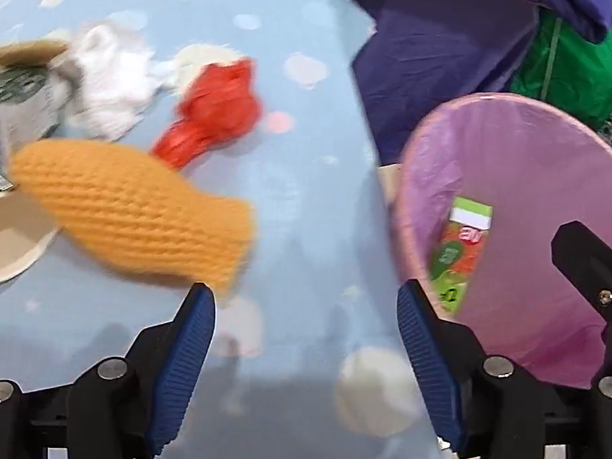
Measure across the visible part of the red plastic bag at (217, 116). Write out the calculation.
Physical size ≈ 4.7 cm
Endpoints: (184, 95), (244, 134)
Apparent size = √((244 - 184)² + (134 - 95)²) = 72 px
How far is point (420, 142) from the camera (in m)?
0.257
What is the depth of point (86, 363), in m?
0.176
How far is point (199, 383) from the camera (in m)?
0.182
